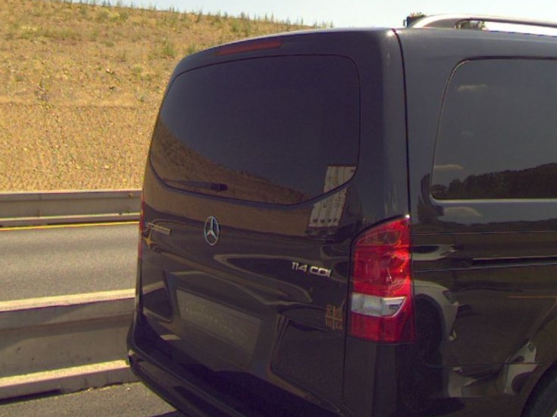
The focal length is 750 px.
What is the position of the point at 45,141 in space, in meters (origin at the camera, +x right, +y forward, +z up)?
(-0.56, 1.74, 0.15)

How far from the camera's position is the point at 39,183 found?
1769 mm

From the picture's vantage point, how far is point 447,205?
251 cm

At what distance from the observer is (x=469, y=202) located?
8.45 feet

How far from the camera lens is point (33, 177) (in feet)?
5.98

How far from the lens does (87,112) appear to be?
1.77 metres

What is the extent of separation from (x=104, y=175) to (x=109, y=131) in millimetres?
111

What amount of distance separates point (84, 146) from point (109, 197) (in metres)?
0.18

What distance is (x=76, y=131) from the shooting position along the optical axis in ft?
5.70

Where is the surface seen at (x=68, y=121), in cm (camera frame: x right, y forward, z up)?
(-52, 177, 21)

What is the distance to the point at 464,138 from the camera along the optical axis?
2622 millimetres

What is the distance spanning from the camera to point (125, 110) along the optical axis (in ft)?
6.23

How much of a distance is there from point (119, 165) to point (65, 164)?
0.14 m

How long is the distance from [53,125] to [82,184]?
6.3 inches

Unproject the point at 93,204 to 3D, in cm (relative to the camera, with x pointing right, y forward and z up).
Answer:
(-45, 177, 1)

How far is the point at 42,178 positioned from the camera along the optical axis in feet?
5.63
